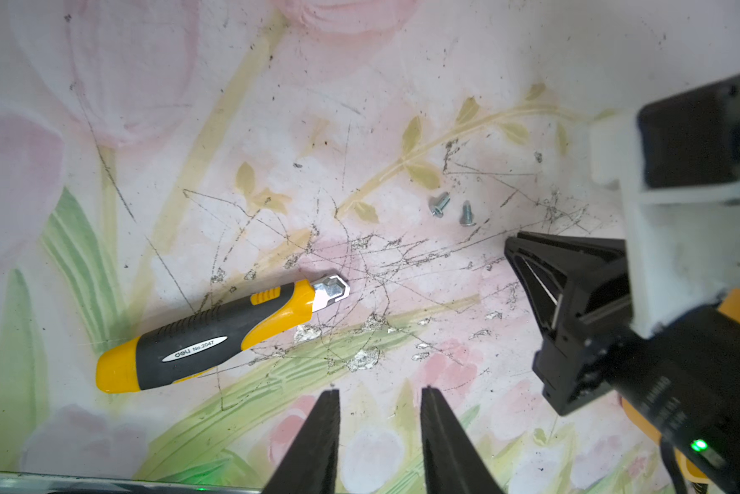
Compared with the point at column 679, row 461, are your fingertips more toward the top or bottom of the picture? top
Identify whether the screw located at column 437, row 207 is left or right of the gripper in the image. right
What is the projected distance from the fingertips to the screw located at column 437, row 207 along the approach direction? 142 mm
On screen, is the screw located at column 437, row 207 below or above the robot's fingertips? above
